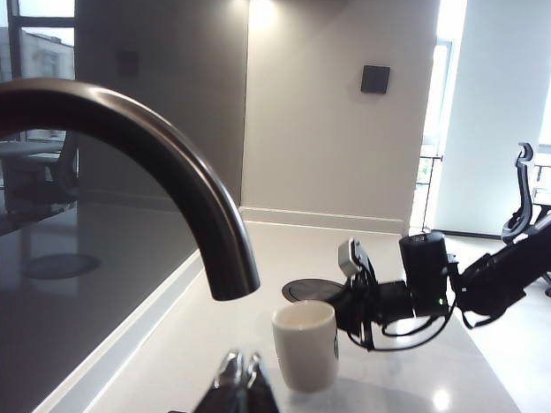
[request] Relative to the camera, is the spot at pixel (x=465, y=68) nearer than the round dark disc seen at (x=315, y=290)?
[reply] no
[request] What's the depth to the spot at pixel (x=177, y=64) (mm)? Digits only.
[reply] 775
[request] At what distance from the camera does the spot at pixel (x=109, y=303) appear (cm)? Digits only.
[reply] 60.0
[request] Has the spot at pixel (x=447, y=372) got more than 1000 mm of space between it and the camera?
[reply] no
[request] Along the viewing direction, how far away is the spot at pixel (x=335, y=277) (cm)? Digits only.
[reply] 97.8
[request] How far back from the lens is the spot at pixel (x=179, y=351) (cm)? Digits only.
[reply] 66.3
